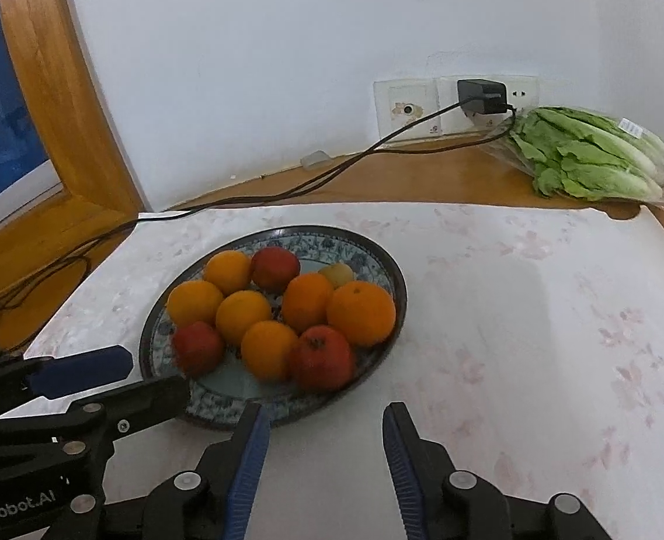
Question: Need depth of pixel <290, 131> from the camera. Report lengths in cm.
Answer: 43.9 cm

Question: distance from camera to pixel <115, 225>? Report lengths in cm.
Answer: 42.6 cm

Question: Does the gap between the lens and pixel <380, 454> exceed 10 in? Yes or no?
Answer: no

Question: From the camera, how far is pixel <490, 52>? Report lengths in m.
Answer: 0.409 m

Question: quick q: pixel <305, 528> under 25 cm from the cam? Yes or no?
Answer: yes

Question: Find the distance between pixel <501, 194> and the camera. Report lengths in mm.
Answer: 329 mm

